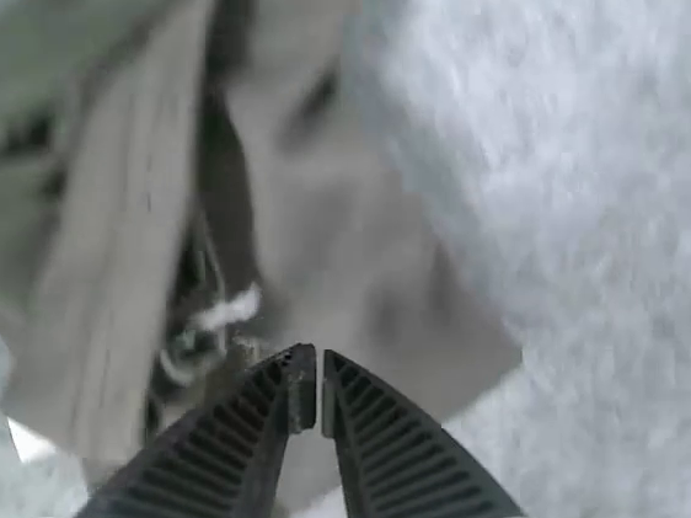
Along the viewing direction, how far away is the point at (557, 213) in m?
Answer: around 0.177 metres
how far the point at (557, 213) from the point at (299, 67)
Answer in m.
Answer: around 0.092 metres
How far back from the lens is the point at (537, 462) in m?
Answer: around 0.203 metres
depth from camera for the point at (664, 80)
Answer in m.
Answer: around 0.168 metres
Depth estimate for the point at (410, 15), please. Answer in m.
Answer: around 0.160 metres
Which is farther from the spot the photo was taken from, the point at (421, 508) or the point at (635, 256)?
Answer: the point at (635, 256)
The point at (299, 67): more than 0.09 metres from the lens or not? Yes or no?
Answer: yes
